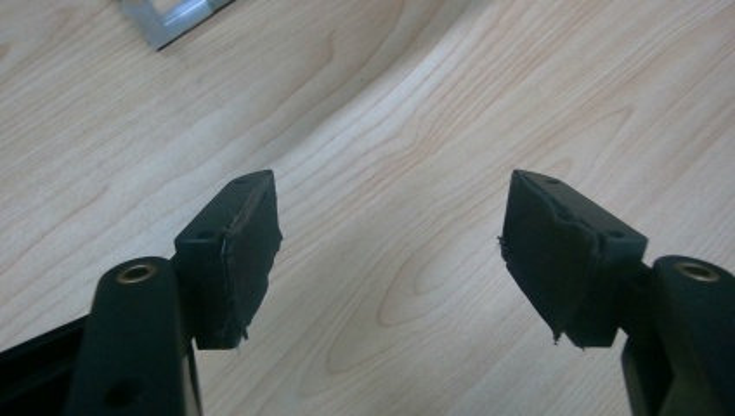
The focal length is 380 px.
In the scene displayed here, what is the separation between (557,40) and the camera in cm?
20.8

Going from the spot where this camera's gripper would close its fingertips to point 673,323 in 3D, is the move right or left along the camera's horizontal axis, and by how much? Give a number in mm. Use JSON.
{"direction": "right", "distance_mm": 43}

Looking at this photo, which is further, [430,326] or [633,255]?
[430,326]

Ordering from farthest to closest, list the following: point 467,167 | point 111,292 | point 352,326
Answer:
point 467,167, point 352,326, point 111,292

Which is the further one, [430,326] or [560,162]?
[560,162]

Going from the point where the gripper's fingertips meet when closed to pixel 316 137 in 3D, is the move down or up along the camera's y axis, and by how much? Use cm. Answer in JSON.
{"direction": "up", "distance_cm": 3.0}

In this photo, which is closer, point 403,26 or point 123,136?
point 123,136

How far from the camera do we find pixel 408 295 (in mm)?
171

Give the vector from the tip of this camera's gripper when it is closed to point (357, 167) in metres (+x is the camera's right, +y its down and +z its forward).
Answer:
(-0.009, -0.015, 0.076)

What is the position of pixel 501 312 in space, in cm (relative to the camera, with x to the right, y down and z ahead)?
(6.1, 4.8, 17.2)

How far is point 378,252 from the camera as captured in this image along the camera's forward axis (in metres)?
0.175

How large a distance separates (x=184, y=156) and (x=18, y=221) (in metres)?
0.077

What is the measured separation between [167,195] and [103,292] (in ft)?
0.400

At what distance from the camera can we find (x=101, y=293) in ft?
0.211

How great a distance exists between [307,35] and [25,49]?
140 millimetres

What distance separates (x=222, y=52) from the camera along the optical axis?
193 mm

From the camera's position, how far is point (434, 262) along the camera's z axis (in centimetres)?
17.5

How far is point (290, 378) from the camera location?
0.160 meters

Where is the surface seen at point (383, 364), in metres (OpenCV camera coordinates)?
(0.007, 0.068, 0.164)

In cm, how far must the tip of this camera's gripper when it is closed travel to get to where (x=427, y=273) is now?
7.8

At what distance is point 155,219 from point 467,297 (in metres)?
0.148

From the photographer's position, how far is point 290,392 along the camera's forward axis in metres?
0.159

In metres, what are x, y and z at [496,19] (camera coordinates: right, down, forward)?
(0.072, -0.105, 0.208)

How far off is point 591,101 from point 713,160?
69 mm

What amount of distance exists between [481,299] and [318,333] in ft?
0.248

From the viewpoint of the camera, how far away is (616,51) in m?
0.208

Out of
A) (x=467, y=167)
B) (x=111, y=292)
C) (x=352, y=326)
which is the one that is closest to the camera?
(x=111, y=292)
